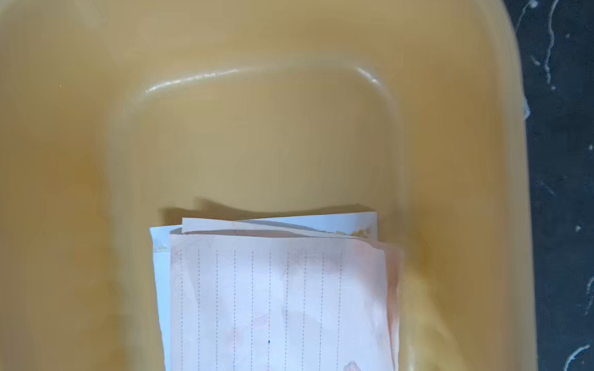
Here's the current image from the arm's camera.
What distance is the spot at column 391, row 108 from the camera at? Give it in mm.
About 154 mm
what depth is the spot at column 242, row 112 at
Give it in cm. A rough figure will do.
About 15 cm
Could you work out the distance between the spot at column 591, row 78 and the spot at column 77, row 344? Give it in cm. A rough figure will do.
About 24 cm
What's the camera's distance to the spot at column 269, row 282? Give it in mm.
About 146 mm
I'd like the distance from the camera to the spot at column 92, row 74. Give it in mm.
About 132 mm
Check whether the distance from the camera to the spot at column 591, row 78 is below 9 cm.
No
